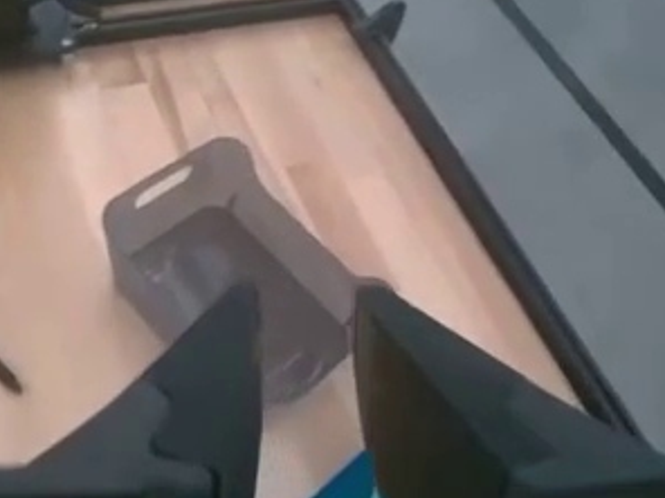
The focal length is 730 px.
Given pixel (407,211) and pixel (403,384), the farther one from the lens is pixel (407,211).
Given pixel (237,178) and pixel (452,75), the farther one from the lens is pixel (452,75).
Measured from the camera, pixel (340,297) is 598 millimeters away.
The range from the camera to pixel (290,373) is 578 millimeters.
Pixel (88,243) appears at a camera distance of 587 millimeters.
